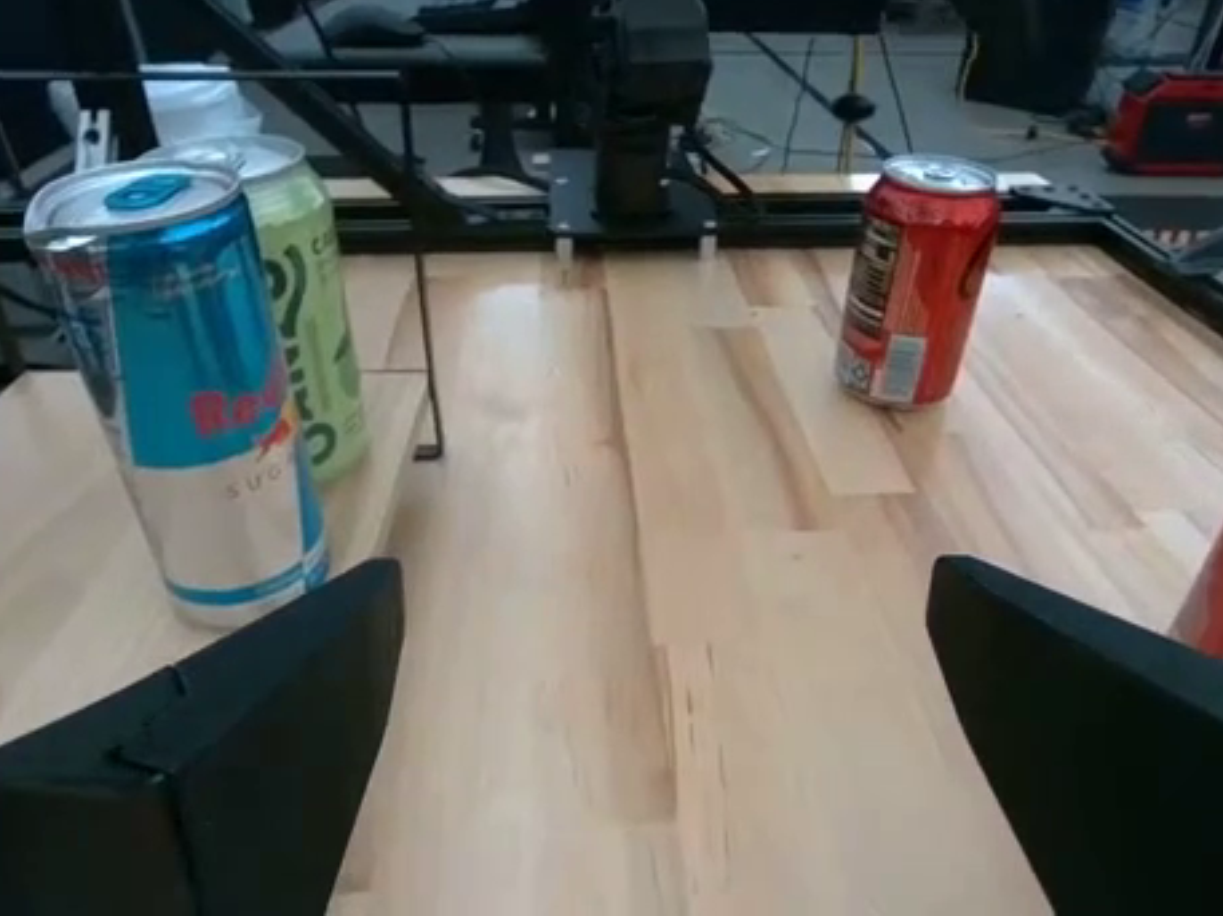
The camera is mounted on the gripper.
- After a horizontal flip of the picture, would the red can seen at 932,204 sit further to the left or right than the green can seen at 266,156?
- left
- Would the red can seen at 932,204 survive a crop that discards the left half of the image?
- yes
